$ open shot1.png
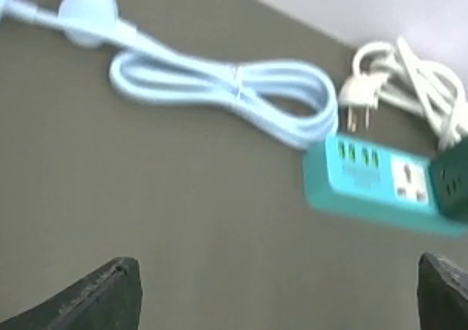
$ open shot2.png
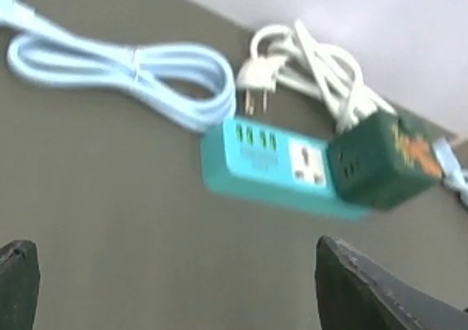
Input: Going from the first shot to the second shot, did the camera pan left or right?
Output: right
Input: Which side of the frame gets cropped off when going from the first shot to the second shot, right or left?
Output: left
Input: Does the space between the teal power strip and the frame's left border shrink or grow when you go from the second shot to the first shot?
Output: grow
